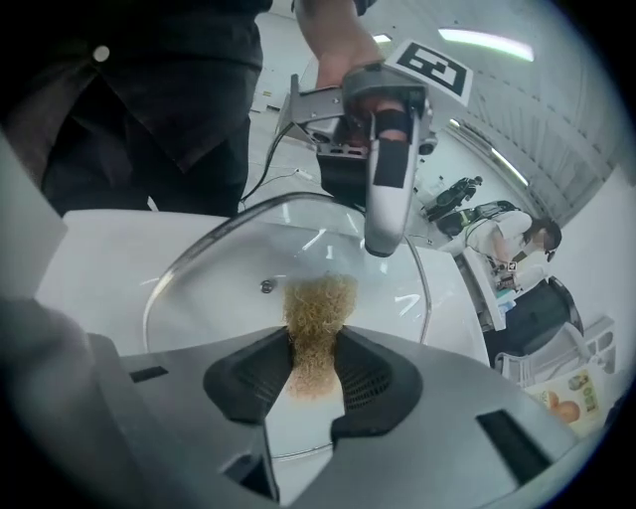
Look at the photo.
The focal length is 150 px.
So how far away from us is pixel [440, 266] in this picture? Answer in centimeters.
Answer: about 28.8 centimetres
Not the pixel distance, the real one: how far is pixel [200, 223] from pixel [381, 378]? Answer in centimeters.
Answer: about 15.4 centimetres
Does the camera see pixel [381, 378] at a greater distance than pixel [196, 230]?
Answer: no
How far is pixel [387, 183] from where the picture was taken? Answer in centimeters.
Answer: about 8.7 centimetres
What's the z-distance of pixel [200, 223] from the camera? Answer in centimeters.
Answer: about 10.1 centimetres
Does pixel [257, 247] lie beyond 5 centimetres of the camera?
Answer: yes
Give me the direct distance from pixel [379, 180] to pixel [440, 266]. Answer in centimeters.
Answer: about 32.9 centimetres
